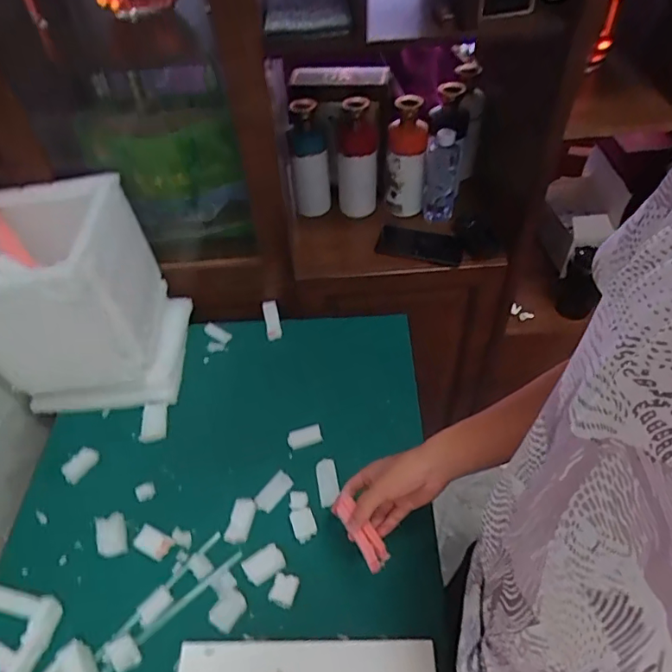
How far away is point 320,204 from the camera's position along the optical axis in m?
1.033

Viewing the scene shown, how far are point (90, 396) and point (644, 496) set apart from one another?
77.8 centimetres

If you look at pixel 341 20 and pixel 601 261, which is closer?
pixel 601 261

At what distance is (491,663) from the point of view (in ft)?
1.320

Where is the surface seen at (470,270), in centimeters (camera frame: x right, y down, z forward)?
(24.3, -11.8, 95.4)

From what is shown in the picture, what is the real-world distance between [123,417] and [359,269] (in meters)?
0.481

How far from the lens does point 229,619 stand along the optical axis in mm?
648

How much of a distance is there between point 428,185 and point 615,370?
751 millimetres

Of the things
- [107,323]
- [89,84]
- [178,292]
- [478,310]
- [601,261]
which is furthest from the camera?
[478,310]

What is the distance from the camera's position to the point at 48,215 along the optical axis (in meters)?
0.751

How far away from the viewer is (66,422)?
2.703ft

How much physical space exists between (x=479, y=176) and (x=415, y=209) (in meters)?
0.131

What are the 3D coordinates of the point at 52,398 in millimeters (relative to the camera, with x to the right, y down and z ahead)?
(-433, 96, 805)

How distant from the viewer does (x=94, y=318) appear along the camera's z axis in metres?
0.713

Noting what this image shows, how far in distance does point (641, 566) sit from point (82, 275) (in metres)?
0.638

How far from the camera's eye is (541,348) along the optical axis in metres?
1.156

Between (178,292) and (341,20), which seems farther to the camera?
(178,292)

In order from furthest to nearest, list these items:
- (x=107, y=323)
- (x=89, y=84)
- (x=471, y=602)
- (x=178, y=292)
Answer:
(x=178, y=292)
(x=89, y=84)
(x=107, y=323)
(x=471, y=602)

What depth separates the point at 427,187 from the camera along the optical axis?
98.4cm

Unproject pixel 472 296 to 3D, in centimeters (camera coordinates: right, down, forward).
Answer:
(26.3, -7.6, 101.9)

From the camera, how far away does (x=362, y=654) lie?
0.621 meters

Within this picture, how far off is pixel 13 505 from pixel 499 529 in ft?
2.270

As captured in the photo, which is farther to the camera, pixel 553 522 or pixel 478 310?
pixel 478 310
